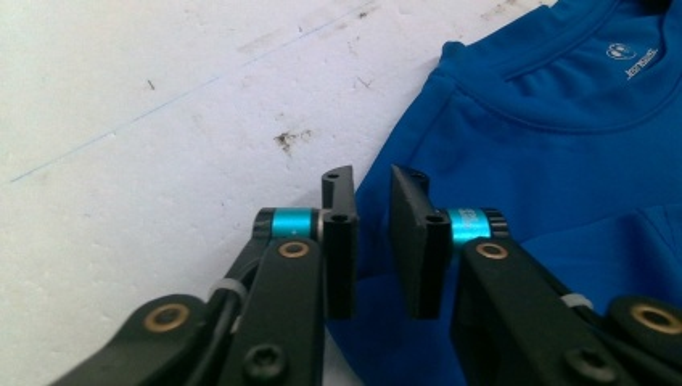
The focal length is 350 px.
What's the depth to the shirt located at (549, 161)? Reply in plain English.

The picture puts the shirt located at (549, 161) at a depth of 12.6 centimeters.

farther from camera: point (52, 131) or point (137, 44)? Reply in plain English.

Comparing point (52, 131) with point (137, 44), the object at greater depth is point (137, 44).

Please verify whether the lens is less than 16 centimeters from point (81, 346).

yes

